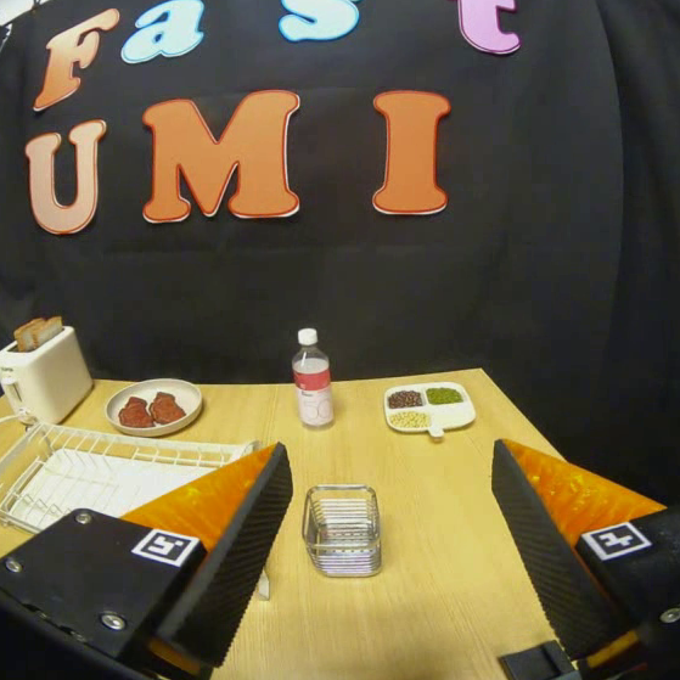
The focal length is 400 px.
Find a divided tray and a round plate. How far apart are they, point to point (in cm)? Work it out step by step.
Divided tray: at (428, 408), depth ≈ 64.7 cm
Round plate: at (155, 406), depth ≈ 61.4 cm
Difference in the image plane ≈ 49.8 cm
Depth difference = 64.7 − 61.4 = 3.3 cm
Distance = √(difference in the image plane² + depth difference²) = √(49.8² + 3.3²) = 49.9 cm
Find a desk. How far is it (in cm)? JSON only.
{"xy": [437, 577], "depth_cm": 29.9}
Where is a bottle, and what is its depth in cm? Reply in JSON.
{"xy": [312, 380], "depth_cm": 58.4}
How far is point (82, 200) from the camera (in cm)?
69.3
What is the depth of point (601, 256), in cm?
80.9
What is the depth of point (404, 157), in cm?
76.2
